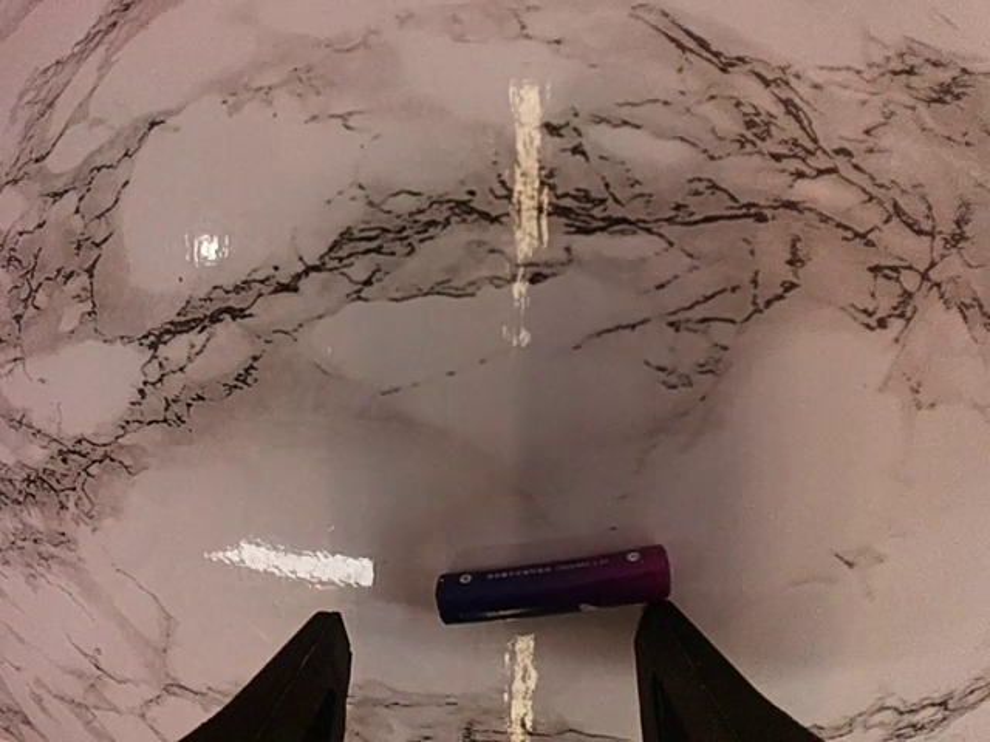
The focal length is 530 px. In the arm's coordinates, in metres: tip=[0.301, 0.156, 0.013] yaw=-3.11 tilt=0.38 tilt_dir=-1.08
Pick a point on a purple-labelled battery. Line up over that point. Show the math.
Purple-labelled battery: at (624, 578)
Going straight down, the gripper lands at: (500, 615)
Error right in the image ≈ 0.023 m
Error up in the image ≈ 0.014 m
Image right, in the arm's axes = (cos(yaw), sin(yaw)) = (cos(-3.11), sin(-3.11)) = (-1.000, -0.032)
Image up, in the arm's axes = (-sin(yaw), cos(yaw)) = (0.032, -1.000)
Move = error right * image right + error up * image up = 0.023 * (-1.000, -0.032) + 0.014 * (0.032, -1.000) = (-0.023, -0.015) m
Target = tip + move = (0.301, 0.156) + (-0.023, -0.015) = (0.278, 0.141) m
Length of the move = sqrt((-0.023)^2 + (-0.015)^2) = 0.027 m
Lined up to begin with (within 0.02 m)? 0.027 >= 0.02, so no
